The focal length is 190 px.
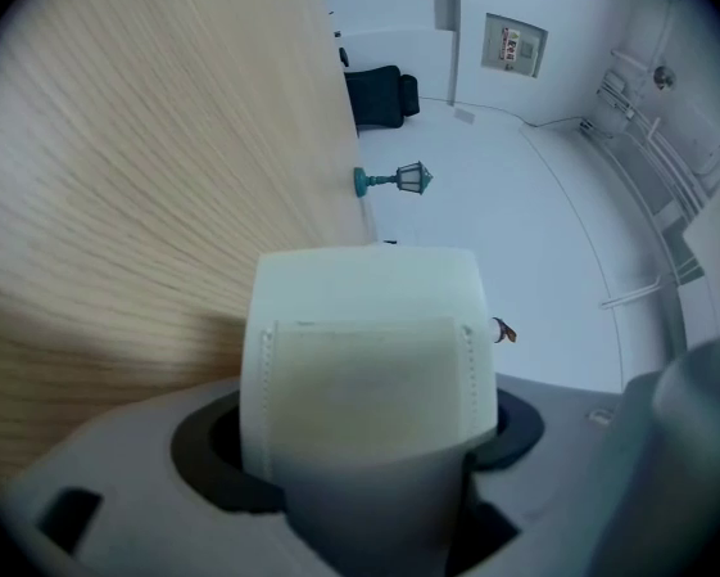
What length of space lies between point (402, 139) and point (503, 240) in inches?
43.89

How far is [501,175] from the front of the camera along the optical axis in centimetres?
102.5

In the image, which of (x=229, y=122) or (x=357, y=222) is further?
(x=357, y=222)

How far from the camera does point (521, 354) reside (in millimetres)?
711

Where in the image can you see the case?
(368, 374)

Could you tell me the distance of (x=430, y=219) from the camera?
3.300 feet

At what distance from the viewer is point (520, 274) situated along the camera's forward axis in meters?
0.818

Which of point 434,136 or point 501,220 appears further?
point 434,136

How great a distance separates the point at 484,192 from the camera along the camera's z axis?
1004 mm

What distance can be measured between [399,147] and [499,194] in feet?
2.669

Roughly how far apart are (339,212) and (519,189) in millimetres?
1370

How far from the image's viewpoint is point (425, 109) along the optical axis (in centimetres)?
129.6

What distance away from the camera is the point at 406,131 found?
1.317 m

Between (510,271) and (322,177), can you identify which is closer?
(322,177)

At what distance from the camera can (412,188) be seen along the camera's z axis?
1.400ft

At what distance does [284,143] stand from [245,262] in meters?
0.112

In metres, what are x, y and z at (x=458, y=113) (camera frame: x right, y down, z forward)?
(0.907, -1.579, 1.256)

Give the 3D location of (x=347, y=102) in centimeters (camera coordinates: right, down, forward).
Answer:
(-3.2, -45.7, 35.8)
